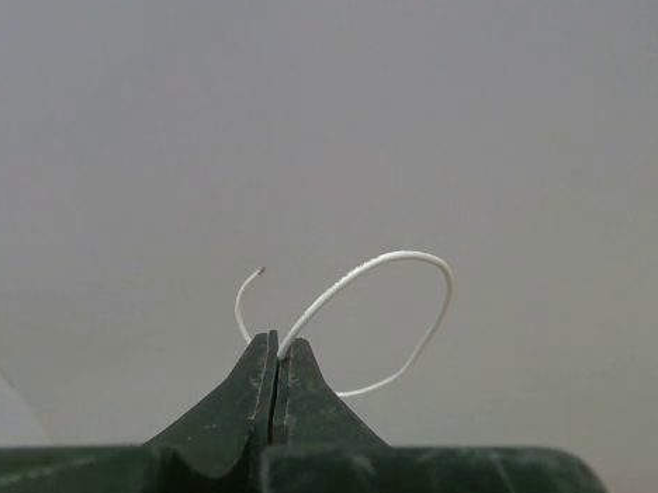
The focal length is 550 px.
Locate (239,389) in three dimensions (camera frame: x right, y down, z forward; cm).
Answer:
(-1.7, 2.7, 10.0)

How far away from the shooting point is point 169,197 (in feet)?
0.78

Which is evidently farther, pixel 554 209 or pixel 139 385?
pixel 139 385

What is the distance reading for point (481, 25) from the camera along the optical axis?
6.94 inches

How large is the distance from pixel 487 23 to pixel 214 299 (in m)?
0.17

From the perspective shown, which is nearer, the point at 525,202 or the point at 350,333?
the point at 525,202

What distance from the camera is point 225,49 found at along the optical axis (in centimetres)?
19.6

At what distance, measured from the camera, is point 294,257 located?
240 millimetres

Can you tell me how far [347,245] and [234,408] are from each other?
145 millimetres

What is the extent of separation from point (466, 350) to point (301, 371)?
15.5 centimetres

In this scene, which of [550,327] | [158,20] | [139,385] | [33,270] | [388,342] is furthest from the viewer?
[139,385]

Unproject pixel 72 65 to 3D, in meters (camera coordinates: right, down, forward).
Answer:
(-0.099, -0.070, 0.212)

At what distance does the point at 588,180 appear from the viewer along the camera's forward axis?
0.20 metres

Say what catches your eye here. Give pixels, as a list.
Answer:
- white cable (405,254)

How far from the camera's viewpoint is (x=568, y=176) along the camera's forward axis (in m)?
0.20

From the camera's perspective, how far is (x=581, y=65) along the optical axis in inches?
6.95

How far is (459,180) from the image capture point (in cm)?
20.5

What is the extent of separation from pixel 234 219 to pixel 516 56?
0.12m
